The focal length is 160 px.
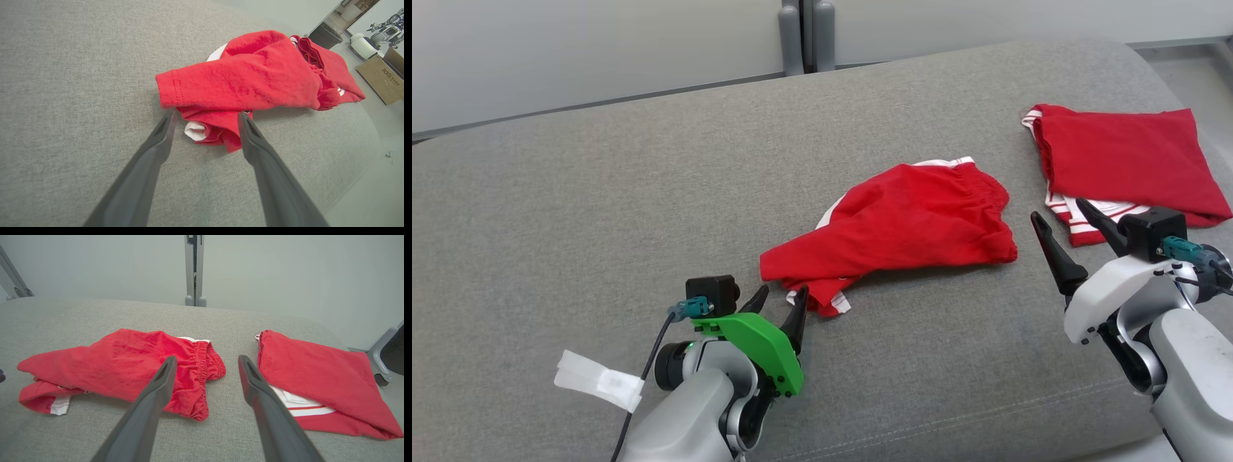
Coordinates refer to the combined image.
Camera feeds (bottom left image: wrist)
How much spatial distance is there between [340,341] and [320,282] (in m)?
0.418

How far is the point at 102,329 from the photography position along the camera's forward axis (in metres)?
0.345

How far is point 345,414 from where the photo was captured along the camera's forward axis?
21.6 centimetres

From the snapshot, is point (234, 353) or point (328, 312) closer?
point (234, 353)

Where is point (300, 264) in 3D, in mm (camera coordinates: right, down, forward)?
(418, -349, 640)

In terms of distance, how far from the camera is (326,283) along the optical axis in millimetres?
665

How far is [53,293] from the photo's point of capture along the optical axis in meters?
0.890

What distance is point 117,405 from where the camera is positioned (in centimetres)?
22.3

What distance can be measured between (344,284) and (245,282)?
0.428m

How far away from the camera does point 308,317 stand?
0.779m

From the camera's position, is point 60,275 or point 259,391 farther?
point 60,275

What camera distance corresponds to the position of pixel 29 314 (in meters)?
0.393

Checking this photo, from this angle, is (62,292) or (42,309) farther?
(62,292)

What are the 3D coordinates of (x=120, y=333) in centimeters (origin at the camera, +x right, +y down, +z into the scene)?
(-12.1, -2.1, 23.0)

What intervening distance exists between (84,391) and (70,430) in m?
0.052

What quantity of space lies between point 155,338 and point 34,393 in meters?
0.176

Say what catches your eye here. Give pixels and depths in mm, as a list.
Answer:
- folded garment (315, 373): 253 mm

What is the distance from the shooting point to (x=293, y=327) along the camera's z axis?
0.401 metres
